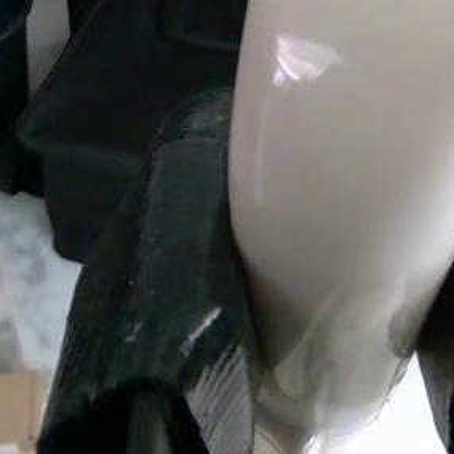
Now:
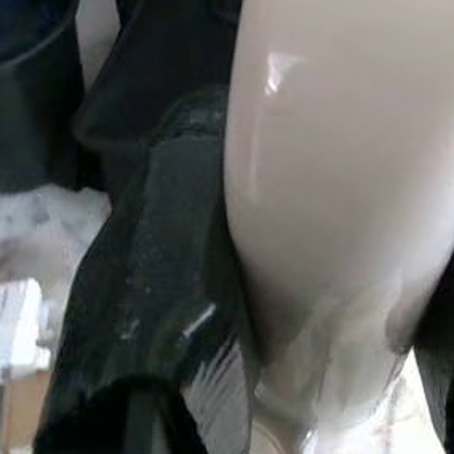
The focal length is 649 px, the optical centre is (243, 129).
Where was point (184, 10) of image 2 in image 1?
[136, 23]
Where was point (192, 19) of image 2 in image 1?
[143, 33]
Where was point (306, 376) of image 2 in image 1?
on the gripper
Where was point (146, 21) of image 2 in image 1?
[97, 30]
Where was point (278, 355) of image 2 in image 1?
on the gripper
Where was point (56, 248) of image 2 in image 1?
out of view
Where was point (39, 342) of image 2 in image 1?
out of view
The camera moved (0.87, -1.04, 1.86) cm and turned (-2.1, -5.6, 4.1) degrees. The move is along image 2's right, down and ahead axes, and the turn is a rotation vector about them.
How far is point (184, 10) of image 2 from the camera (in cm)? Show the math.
In image 1: (136, 23)
Lens distortion: small
With the camera's turn undone = (136, 23) rotated by (2.1, 5.6, -4.1) degrees = (192, 5)
Disparity in x = 192 - 184 = 8 px, too small to triangulate
Depth ~ 89.1 cm
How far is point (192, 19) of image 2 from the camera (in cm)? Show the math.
In image 1: (143, 33)
Lens distortion: small
With the camera's turn undone = (143, 33) rotated by (2.1, 5.6, -4.1) degrees = (199, 15)
Disparity in x = 199 - 192 = 7 px, too small to triangulate
Depth ~ 87.7 cm
